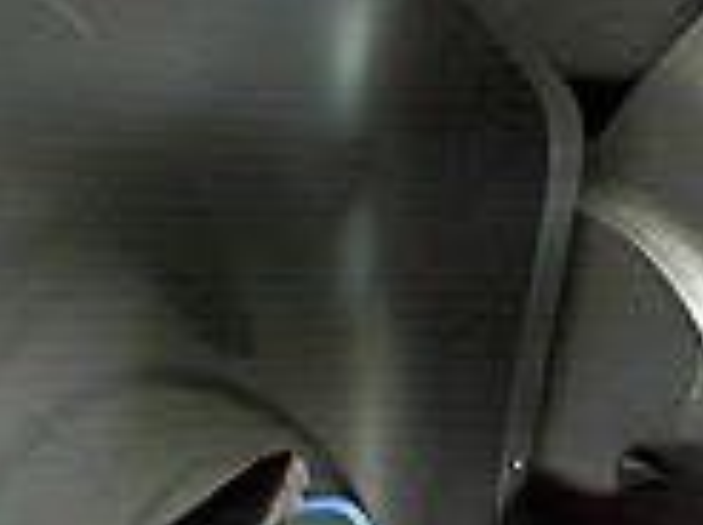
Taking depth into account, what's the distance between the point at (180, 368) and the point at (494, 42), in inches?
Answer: They're about 4.2 inches apart.
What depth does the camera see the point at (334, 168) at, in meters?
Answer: Depth: 0.133 meters.
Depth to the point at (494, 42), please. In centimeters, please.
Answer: Looks like 11.4 centimeters.
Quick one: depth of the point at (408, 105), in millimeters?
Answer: Depth: 129 millimeters.
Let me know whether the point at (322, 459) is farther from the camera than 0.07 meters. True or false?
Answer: true
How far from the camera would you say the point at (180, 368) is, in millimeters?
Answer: Estimated at 129 millimeters.
